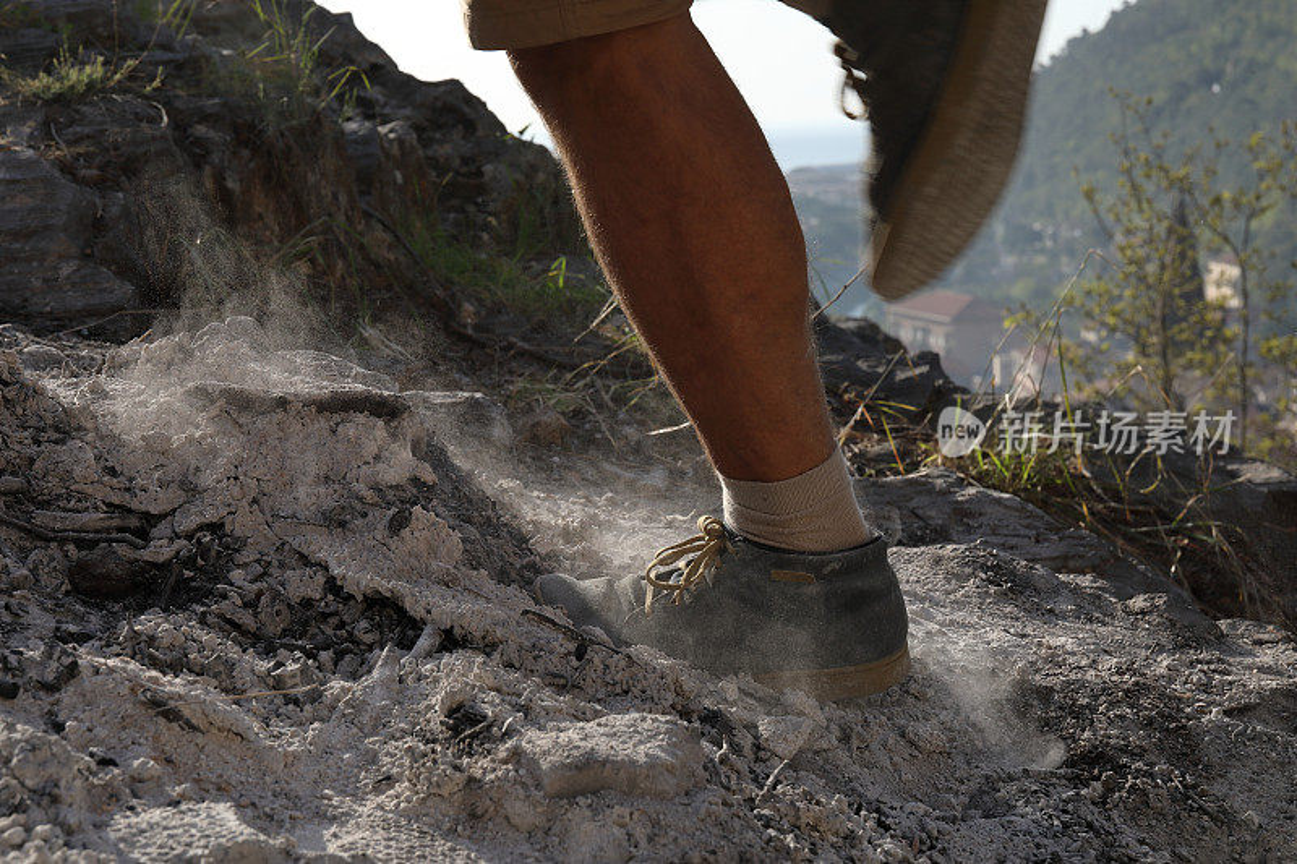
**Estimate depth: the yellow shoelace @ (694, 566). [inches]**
43.7

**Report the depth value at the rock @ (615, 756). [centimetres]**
88.8

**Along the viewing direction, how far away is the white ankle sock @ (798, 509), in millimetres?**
1050

